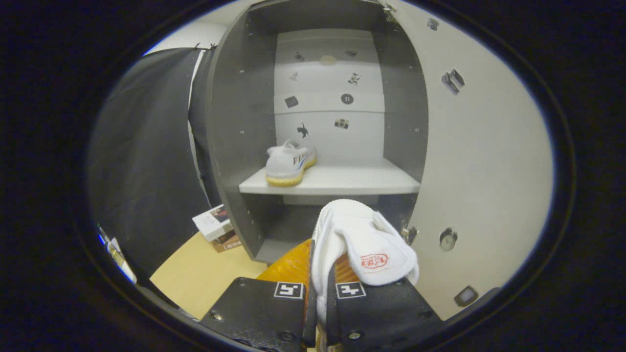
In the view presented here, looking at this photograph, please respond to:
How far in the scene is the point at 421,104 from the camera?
8.59 inches

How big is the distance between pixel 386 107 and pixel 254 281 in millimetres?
520

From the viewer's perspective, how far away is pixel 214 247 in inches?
15.64

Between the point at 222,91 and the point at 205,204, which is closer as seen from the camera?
the point at 222,91

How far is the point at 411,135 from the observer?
0.288m

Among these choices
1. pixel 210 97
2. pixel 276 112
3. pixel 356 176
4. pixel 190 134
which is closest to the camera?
pixel 210 97

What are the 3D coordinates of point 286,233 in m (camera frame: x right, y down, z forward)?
(-0.085, 0.174, 0.401)

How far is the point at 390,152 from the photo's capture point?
0.424 meters

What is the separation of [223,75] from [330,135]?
0.364 metres

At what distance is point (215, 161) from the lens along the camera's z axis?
21.9 cm

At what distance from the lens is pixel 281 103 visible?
442mm

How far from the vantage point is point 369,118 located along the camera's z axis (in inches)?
17.32

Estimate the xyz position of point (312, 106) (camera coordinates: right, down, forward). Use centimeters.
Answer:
(-1.6, -25.5, 44.0)

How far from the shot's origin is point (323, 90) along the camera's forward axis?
41.7cm

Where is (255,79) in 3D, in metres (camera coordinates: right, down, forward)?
(-0.160, -0.291, 0.304)

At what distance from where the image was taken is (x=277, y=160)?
25.4cm

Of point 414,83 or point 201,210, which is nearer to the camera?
point 414,83

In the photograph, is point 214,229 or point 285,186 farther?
point 214,229

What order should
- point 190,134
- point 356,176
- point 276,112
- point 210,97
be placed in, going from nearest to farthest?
point 210,97, point 356,176, point 276,112, point 190,134

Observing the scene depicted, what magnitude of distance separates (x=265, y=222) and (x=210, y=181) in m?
0.627

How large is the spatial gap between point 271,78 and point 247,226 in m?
0.495

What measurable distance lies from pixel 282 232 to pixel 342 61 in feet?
2.094

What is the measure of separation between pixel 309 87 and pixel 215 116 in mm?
333
